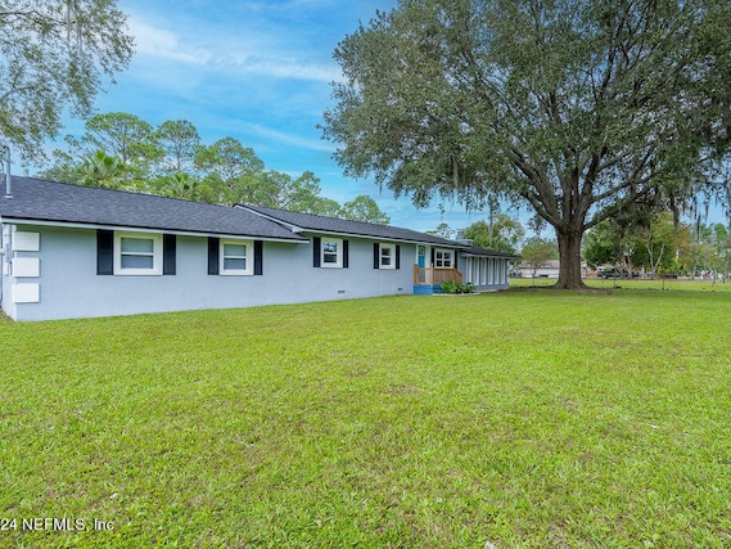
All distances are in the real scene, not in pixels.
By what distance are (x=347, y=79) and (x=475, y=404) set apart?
15.6 meters

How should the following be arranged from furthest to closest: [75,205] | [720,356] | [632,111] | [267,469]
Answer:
[632,111] > [75,205] > [720,356] > [267,469]

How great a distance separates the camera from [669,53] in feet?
37.7

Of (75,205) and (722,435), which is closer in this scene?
(722,435)

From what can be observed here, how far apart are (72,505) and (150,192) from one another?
27467mm

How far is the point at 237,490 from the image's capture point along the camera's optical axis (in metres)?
2.15

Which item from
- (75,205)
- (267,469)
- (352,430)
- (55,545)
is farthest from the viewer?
(75,205)

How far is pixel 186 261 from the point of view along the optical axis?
10.5 m

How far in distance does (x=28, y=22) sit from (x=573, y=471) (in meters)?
18.8

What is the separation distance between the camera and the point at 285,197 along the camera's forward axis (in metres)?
36.5

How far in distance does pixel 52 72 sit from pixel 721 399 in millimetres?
19179

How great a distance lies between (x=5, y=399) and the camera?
11.6 feet

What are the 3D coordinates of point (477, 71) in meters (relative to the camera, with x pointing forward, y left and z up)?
(14.29, -4.31, 7.80)

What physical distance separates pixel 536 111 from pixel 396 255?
8.01 metres

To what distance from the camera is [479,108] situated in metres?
13.4

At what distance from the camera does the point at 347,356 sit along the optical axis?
5167mm

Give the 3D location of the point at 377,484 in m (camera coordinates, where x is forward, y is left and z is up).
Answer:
(2.21, -0.07, -1.23)

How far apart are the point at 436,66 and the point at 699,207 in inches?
470

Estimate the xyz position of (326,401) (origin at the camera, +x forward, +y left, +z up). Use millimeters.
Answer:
(3486, 352, -1179)

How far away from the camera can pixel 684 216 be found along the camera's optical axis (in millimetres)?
15003

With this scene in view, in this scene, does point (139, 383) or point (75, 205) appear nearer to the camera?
point (139, 383)

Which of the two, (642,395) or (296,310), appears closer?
(642,395)

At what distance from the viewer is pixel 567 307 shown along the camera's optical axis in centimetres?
1120
